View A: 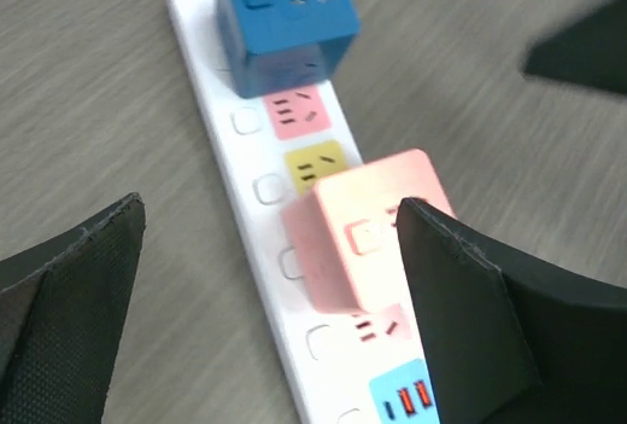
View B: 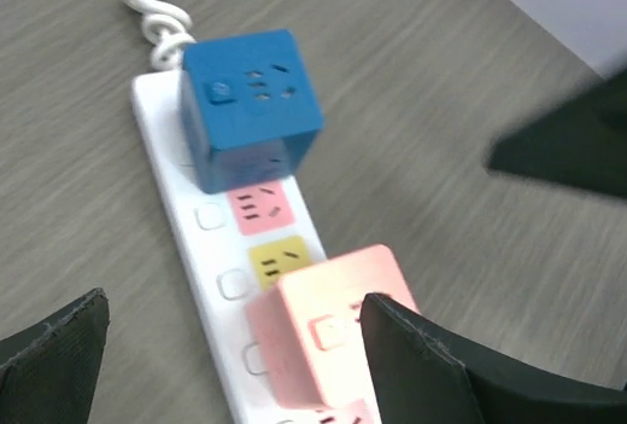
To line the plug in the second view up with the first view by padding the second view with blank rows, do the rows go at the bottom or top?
Bottom.
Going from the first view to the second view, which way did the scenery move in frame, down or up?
Down.
